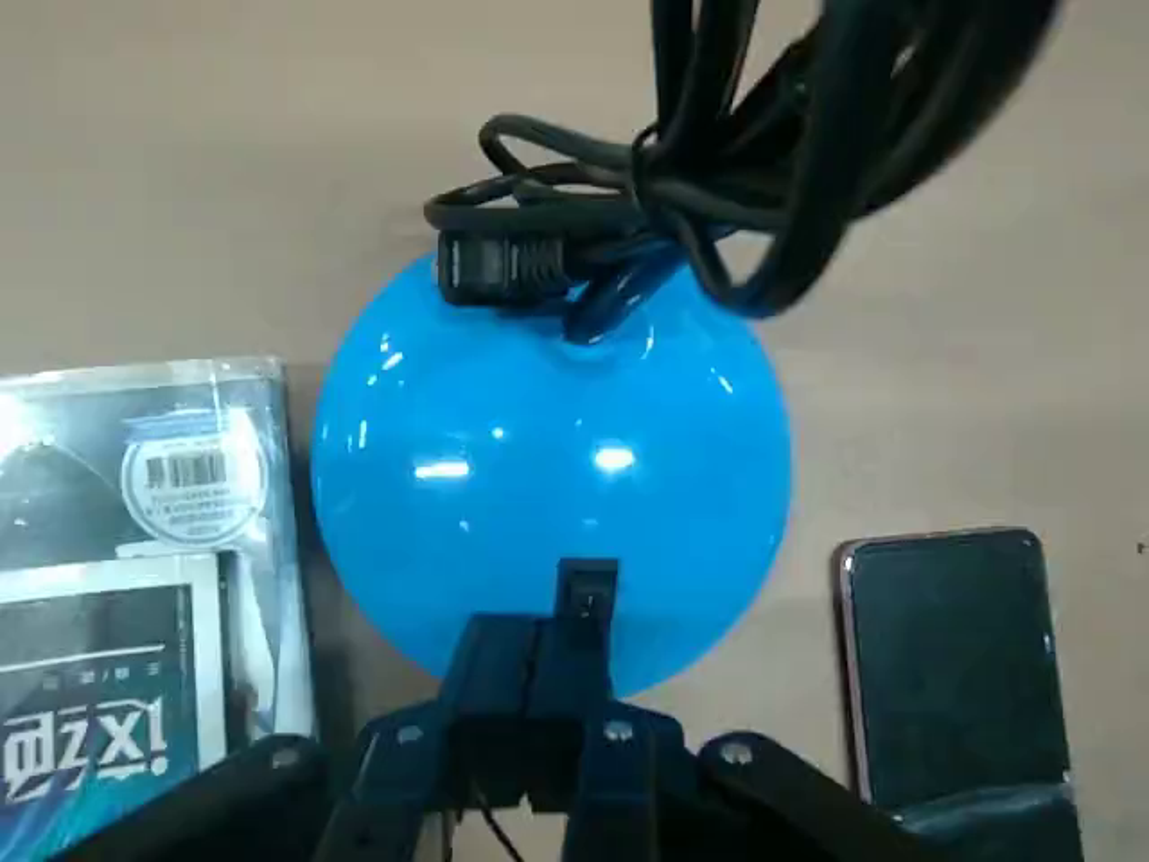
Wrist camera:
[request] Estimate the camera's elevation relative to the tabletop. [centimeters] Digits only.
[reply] 20.2
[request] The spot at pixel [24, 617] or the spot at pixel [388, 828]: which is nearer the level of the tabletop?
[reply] spot at pixel [24, 617]
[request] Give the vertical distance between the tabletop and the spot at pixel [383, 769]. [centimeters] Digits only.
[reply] 10.7
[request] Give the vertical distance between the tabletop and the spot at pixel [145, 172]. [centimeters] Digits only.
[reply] 0.0
